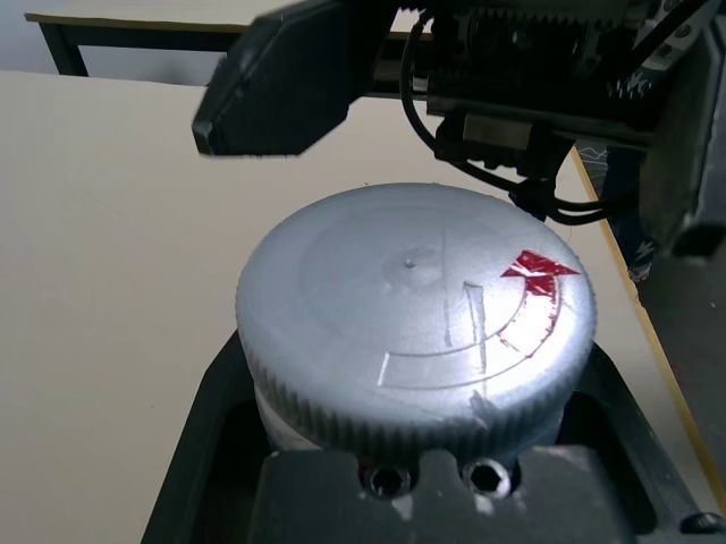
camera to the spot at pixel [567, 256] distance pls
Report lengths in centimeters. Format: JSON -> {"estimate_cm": 8.1}
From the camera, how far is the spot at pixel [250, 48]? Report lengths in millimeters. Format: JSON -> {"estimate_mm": 97}
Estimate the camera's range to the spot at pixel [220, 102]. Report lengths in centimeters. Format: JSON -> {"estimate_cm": 9.3}
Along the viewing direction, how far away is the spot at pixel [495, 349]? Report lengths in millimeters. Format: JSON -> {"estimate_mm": 65}
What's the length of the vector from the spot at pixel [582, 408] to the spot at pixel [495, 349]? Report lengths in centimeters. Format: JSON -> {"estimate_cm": 3.0}
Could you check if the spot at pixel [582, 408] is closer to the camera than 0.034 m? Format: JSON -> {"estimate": false}
